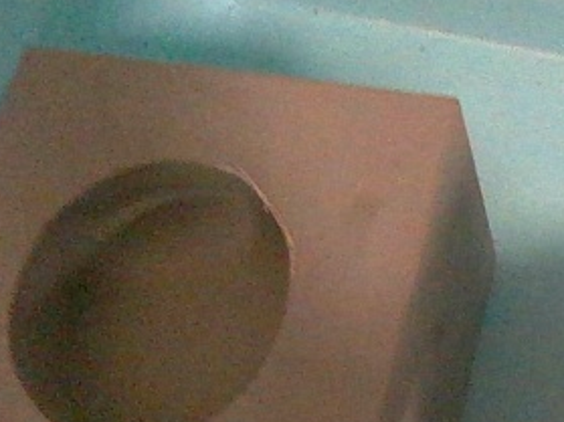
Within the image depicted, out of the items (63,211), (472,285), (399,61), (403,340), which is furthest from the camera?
(399,61)

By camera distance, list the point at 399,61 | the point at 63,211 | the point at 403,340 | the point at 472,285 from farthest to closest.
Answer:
the point at 399,61 > the point at 472,285 > the point at 63,211 > the point at 403,340

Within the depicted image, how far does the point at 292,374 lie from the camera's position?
118 mm

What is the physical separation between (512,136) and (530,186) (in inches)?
0.59

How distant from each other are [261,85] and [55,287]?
0.049 m

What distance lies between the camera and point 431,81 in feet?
0.711

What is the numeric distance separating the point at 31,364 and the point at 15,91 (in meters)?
0.048

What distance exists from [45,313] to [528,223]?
114 mm

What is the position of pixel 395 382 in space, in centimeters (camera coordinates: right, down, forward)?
(1.7, 2.6, 11.9)

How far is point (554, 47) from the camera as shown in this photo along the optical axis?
207mm

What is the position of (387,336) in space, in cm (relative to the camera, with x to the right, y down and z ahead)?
(1.6, 1.9, 11.8)

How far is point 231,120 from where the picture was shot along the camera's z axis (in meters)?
0.137

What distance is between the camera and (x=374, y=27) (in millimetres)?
229

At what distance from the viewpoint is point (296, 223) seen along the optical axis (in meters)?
0.127

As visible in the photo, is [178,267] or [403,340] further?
[178,267]

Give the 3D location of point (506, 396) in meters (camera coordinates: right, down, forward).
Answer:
(0.052, 0.044, 0.182)

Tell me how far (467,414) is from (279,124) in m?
0.090

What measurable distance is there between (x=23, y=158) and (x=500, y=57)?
127mm

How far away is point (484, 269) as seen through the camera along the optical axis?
17.4 cm

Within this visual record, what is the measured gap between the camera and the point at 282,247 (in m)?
0.140

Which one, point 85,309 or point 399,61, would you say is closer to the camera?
point 85,309

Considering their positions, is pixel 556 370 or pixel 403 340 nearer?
pixel 403 340

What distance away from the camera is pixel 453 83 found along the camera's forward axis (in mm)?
215
